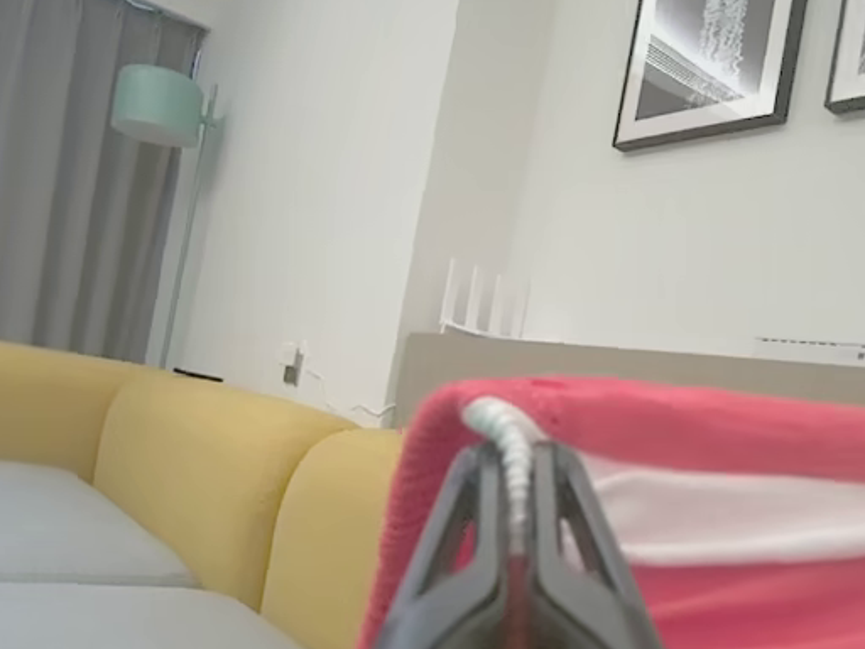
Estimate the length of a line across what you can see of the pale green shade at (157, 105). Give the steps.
Actual size ≈ 27.8 cm
Edge pixels: (116, 99), (202, 113)
Apparent size = √((202 − 116)² + (113 − 99)²) = 87 px
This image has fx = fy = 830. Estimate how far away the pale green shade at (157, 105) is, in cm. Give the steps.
Depth = focal length × actual size / apparent size = 830 × 27.8 / 87 = 265.2 cm
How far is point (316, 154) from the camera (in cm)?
236.6
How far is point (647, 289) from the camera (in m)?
1.68
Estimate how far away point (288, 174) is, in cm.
250.4
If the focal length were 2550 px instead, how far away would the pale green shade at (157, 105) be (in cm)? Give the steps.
Depth = focal length × actual size / apparent size = 2550 × 27.8 / 87 = 814.8 cm
